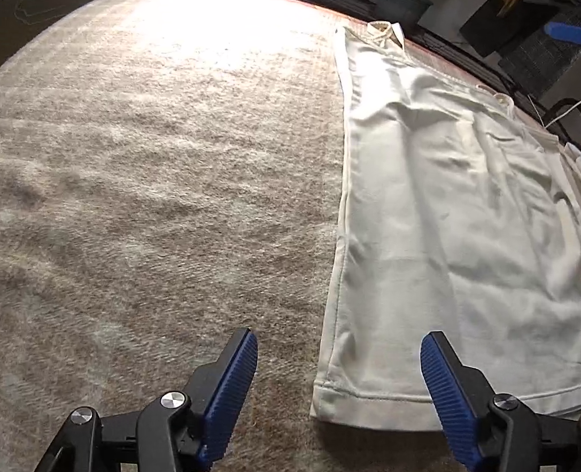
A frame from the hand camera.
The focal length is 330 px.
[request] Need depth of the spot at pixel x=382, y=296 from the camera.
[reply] approximately 164 mm
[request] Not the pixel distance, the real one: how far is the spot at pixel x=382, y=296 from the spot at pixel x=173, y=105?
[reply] approximately 182 mm
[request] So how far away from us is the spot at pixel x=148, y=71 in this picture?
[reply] approximately 219 mm
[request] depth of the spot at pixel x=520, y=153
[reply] approximately 306 mm
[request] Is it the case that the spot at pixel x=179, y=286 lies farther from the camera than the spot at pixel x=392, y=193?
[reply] no
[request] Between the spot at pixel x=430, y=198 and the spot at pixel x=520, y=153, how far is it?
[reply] approximately 203 mm
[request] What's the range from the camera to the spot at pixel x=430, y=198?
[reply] approximately 217 mm
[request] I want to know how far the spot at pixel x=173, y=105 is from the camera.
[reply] approximately 203 mm
